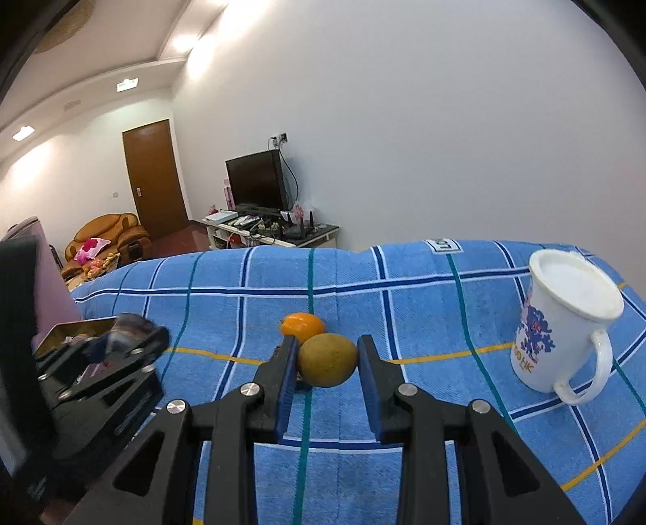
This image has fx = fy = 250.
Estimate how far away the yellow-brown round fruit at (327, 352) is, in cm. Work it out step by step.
Actual size ≈ 2.5 cm
Edge pixels: (327, 333), (327, 387)
Size in pixels = 387 - 333 = 54 px
Depth = focal length × actual size / size in pixels = 250 × 2.5 / 54 = 11.6 cm
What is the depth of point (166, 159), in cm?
323.9
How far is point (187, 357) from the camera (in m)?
0.23
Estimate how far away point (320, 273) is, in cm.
26.5
